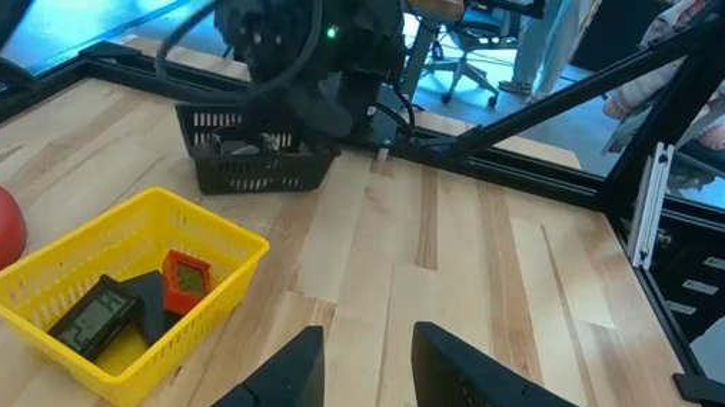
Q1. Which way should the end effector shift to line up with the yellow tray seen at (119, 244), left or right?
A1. left

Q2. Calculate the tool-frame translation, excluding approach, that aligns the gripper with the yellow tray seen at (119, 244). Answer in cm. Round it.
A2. left by 17 centimeters, then down by 5 centimeters

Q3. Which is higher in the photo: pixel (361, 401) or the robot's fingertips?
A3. the robot's fingertips

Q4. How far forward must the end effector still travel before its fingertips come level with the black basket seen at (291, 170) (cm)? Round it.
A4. roughly 39 centimeters

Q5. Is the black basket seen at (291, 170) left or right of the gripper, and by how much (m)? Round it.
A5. left by 0.05 meters

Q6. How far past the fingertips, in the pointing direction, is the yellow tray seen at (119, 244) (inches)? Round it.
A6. roughly 9 inches

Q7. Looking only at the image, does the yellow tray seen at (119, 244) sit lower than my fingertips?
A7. no

